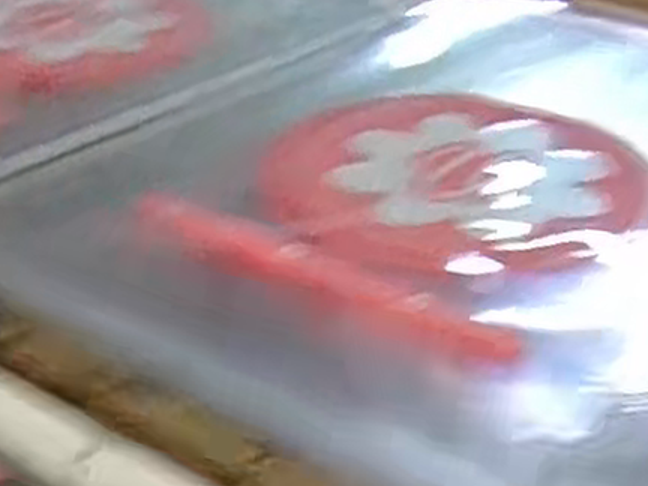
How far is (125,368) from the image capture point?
0.365m

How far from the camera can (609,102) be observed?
0.568m

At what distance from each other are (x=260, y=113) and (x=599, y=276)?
19.0 centimetres

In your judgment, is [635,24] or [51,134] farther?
[635,24]

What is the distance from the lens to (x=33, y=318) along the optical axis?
1.272 feet

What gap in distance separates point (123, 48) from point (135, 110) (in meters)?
0.073

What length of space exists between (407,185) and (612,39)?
22.7 cm

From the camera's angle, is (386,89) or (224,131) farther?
(386,89)

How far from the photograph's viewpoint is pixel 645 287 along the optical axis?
1.328 ft

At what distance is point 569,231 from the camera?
0.439m

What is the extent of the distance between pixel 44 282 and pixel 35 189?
2.66 inches

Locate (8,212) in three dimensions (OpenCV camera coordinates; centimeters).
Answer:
(-11.6, -1.1, 44.5)

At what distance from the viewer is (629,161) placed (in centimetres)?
48.3

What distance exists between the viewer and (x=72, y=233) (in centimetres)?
43.4

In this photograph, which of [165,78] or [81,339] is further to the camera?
[165,78]

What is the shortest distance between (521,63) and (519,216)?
0.177 meters

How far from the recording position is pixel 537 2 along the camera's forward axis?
0.677 m

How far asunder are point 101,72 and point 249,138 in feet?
0.322

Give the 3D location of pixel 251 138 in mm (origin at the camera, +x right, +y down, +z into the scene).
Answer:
(-30, -44, 507)

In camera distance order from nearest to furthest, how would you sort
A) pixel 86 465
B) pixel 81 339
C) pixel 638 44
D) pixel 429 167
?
pixel 86 465
pixel 81 339
pixel 429 167
pixel 638 44

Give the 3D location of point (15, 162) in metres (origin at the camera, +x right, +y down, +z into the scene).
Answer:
(-0.122, -0.031, 0.479)

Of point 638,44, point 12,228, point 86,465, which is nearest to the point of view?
point 86,465

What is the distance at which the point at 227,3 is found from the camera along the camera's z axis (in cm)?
66.0
